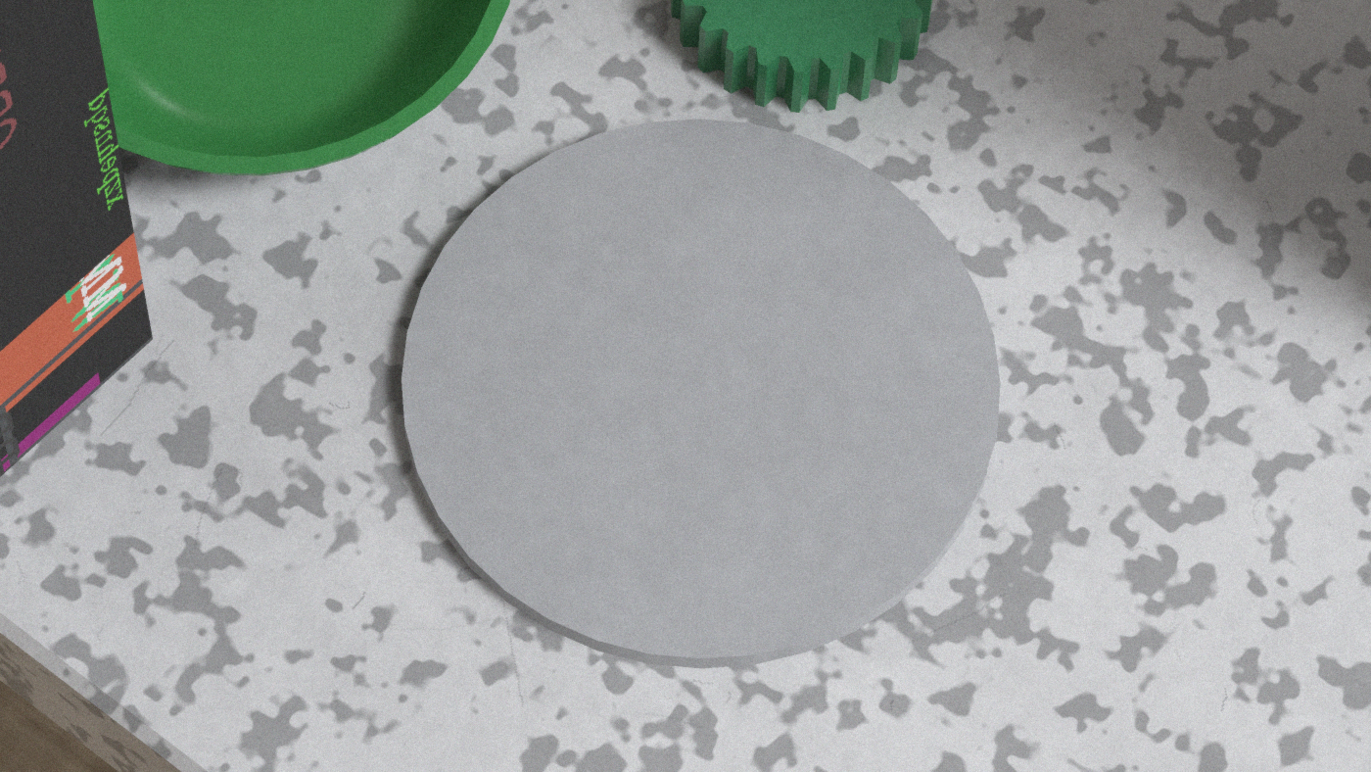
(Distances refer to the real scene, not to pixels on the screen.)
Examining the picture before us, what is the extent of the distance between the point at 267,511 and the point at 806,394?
86 mm

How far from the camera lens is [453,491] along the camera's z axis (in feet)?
2.342

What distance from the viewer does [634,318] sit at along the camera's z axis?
728 mm

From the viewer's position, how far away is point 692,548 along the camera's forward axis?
0.711 m

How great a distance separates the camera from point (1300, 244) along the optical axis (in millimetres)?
741

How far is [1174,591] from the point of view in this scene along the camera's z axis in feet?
2.342

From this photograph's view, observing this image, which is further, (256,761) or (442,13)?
(442,13)

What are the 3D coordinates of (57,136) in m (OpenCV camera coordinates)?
(-0.089, -0.035, 0.653)

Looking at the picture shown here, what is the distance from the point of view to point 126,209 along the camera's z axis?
2.255 feet

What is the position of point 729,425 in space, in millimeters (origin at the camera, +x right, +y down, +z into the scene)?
(7, 6, 720)

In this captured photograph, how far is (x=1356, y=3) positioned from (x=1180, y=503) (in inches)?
3.80

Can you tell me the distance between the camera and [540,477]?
0.715 meters

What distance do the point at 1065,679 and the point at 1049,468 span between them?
3.5cm

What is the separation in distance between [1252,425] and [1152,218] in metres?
0.039

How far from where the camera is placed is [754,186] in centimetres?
73.8

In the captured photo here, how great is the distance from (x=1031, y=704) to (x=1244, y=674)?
1.31 inches

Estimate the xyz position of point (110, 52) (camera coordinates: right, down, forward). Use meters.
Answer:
(-0.093, -0.054, 0.744)

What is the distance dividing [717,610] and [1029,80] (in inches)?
4.29

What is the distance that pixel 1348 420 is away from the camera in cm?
72.7
